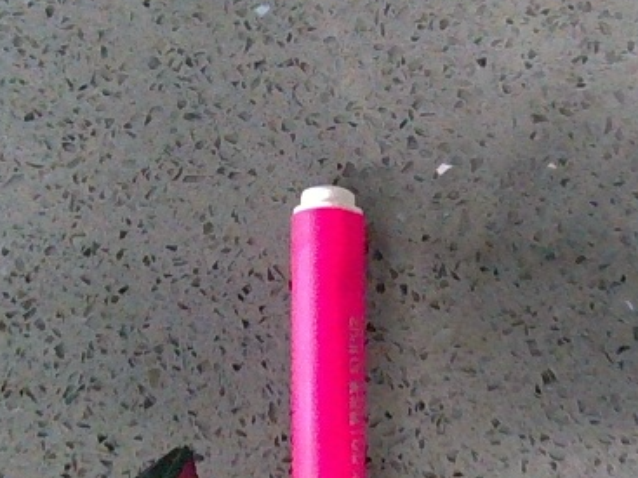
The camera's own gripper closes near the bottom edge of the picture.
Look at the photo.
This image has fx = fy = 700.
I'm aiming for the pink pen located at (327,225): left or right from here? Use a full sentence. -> The pink pen located at (327,225) is positioned to the gripper's left.
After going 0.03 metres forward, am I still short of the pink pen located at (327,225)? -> yes
